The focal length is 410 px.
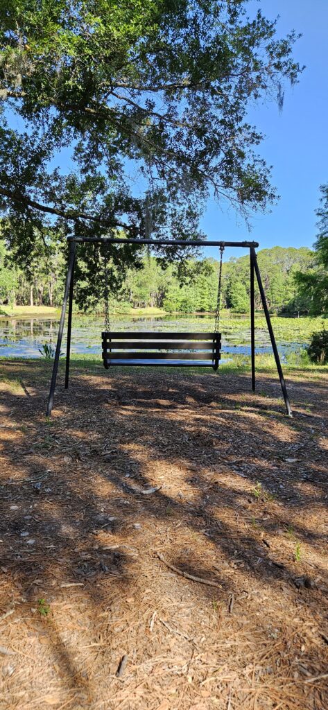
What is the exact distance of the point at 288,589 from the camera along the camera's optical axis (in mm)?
1835

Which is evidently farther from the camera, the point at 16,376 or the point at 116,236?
the point at 116,236

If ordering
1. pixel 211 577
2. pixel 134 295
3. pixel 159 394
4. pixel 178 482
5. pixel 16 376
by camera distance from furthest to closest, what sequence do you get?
1. pixel 134 295
2. pixel 16 376
3. pixel 159 394
4. pixel 178 482
5. pixel 211 577

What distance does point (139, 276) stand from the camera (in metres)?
35.2

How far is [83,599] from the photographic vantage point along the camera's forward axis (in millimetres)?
1729

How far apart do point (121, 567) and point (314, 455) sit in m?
2.18

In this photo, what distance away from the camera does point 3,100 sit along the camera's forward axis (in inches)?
275

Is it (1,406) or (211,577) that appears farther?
(1,406)

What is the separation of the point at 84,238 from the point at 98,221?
3603 mm

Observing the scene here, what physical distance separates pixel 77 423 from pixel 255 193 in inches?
246

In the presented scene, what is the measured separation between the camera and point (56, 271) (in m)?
10.2

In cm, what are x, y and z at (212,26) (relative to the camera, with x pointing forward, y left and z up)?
(740, -88, 598)

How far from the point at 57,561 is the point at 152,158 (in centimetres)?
765

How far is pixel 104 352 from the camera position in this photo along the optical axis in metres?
5.39

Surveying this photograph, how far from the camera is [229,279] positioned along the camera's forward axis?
65.6m

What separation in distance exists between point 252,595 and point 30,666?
3.06 feet

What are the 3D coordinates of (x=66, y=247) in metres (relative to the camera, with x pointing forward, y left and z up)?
(9.26, 2.23, 2.44)

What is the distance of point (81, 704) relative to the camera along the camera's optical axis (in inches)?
50.2

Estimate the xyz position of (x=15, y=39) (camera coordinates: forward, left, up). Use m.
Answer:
(6.35, 2.32, 4.92)

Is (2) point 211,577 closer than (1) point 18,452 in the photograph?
Yes

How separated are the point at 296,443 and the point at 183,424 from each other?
112cm

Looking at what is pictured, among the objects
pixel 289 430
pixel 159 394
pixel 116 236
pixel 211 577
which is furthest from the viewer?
pixel 116 236

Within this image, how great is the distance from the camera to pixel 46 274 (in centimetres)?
983
